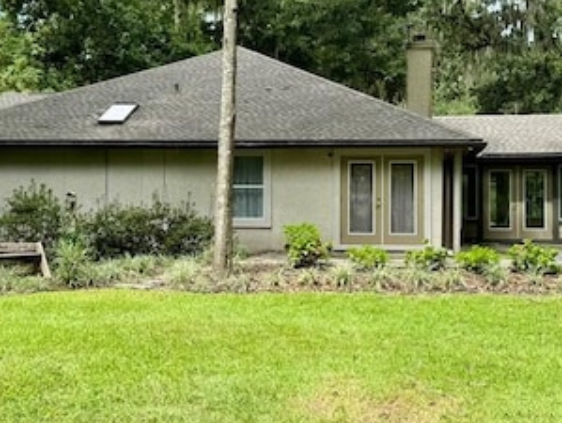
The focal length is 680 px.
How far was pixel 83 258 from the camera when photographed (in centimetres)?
1027

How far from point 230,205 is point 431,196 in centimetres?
418

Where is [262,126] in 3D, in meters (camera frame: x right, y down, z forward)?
(-0.34, -1.59, 12.75)

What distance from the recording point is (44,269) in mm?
10280

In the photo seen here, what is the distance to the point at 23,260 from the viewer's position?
1103 centimetres

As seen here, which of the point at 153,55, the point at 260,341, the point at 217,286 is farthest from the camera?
the point at 153,55

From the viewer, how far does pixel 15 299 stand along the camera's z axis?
8338mm

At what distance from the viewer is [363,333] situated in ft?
21.8

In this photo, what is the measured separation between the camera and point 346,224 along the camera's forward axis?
12.6 m

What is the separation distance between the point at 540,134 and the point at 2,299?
13279mm

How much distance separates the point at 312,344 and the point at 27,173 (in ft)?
29.0

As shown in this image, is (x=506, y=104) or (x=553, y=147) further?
(x=506, y=104)

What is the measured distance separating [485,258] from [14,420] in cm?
703

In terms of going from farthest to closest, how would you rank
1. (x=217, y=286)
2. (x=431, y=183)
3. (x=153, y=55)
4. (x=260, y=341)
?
(x=153, y=55), (x=431, y=183), (x=217, y=286), (x=260, y=341)

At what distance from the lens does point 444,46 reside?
89.5 ft

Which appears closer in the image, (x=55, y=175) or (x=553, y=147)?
(x=55, y=175)

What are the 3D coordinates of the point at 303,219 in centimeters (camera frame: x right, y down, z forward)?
(43, 13, 1269)

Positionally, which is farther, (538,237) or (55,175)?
(538,237)

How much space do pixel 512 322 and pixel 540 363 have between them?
4.99ft

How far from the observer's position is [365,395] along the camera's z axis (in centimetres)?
484

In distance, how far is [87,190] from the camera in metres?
13.1

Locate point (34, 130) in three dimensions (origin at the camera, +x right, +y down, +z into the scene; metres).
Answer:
(-4.61, -1.53, 13.06)

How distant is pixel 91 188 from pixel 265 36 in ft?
48.5
